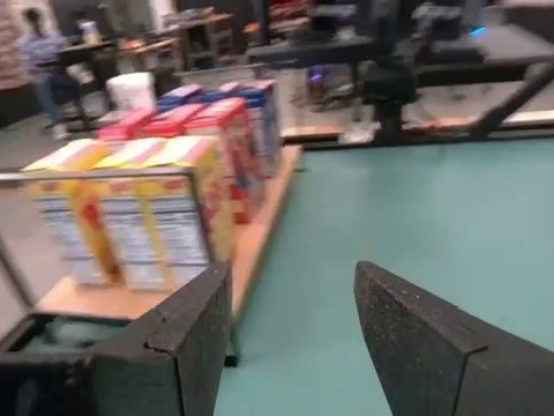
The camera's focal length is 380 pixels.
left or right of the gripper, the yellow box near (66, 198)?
My answer: left.
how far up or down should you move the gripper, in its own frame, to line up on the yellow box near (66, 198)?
Go 4.1 cm down.
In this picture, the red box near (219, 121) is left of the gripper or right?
Left for the red box near (219, 121).
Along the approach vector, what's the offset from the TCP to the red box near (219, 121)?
Still 28.2 cm.
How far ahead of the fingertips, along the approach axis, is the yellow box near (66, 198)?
It's 20.0 cm.
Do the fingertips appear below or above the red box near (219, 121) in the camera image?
The fingertips appear below the red box near (219, 121) in the camera image.
